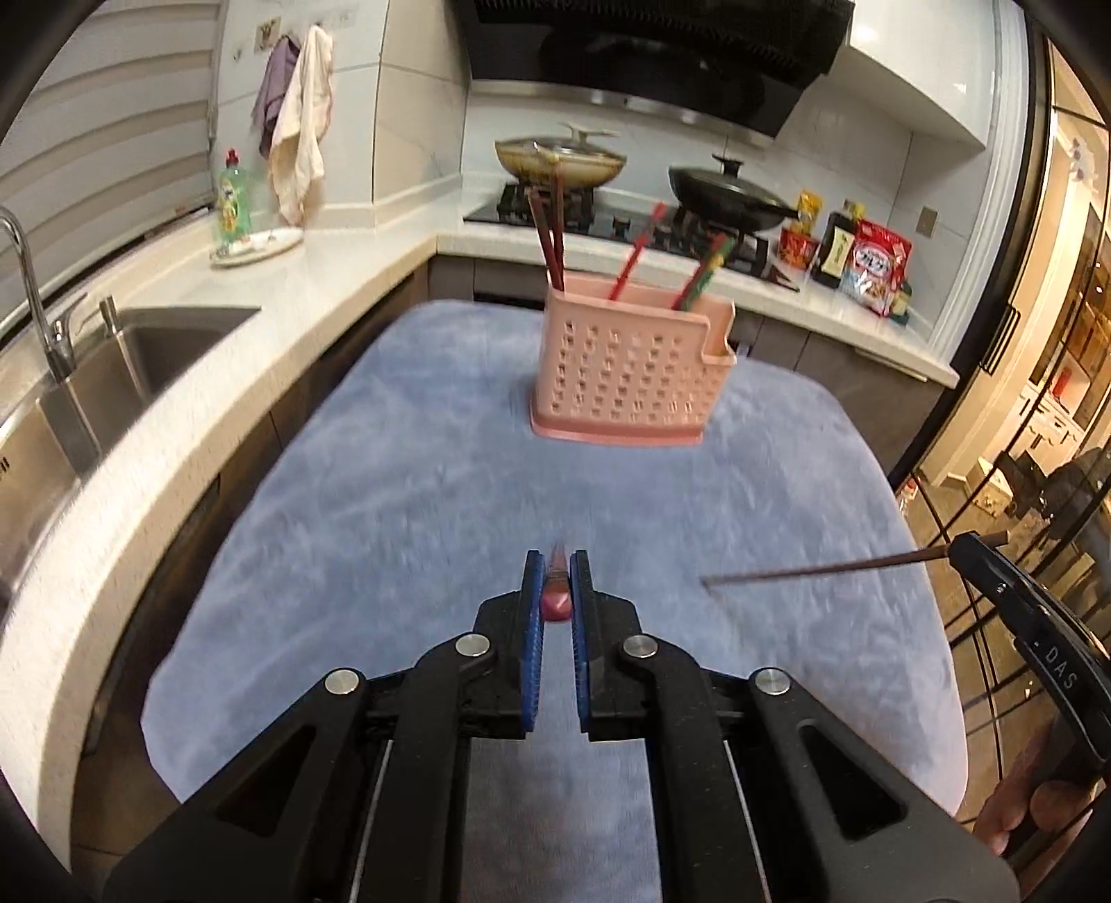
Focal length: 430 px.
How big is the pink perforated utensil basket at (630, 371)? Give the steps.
Physical size ≈ 16.0 cm
Edges: (624, 445), (647, 286)
Apparent size = √((647 - 624)² + (445 - 286)²) = 161 px
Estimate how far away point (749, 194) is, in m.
0.742
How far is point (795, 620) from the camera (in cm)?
29.8
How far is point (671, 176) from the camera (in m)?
0.862
